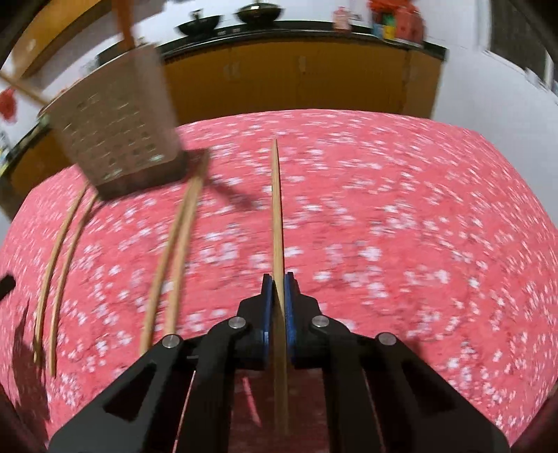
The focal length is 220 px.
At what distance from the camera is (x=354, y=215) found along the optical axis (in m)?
0.162

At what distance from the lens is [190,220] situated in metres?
0.167

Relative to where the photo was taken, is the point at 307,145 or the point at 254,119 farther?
the point at 254,119

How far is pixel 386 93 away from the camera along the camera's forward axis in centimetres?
115.6

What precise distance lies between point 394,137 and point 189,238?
10.88 inches

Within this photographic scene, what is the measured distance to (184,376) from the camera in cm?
5.7

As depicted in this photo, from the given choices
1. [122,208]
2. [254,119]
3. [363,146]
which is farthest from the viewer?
[254,119]

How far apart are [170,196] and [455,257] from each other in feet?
0.857

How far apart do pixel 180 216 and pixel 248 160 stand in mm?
91

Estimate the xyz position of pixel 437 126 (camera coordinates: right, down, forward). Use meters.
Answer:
(0.296, -0.186, 0.288)

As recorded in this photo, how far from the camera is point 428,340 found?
0.096 m

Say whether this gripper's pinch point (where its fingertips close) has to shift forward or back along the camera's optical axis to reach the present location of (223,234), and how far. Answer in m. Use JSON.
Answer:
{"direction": "forward", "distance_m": 0.028}

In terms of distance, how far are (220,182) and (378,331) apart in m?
0.178

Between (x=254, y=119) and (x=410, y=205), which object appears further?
(x=254, y=119)

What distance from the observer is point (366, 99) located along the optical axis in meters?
1.195

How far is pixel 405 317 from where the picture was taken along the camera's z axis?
0.355 ft

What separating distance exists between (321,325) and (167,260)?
12.1 cm

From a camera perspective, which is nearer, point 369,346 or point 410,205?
point 369,346

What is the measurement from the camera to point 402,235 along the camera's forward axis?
147mm

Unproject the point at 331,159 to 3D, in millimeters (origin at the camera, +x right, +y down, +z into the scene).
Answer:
(55, -70, 212)

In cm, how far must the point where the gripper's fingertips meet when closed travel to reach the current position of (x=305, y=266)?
2.1

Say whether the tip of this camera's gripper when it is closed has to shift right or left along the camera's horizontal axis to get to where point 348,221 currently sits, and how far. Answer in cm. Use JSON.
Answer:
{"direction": "right", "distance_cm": 5.2}

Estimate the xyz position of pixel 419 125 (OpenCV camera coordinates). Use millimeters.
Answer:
(242, -174, 282)

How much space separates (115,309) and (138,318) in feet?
0.085

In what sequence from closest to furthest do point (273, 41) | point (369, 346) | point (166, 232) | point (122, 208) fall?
point (369, 346) < point (166, 232) < point (122, 208) < point (273, 41)

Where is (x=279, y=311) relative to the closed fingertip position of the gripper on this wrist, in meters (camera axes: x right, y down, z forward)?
(-0.001, 0.011, -0.016)

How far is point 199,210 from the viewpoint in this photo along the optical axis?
0.175m
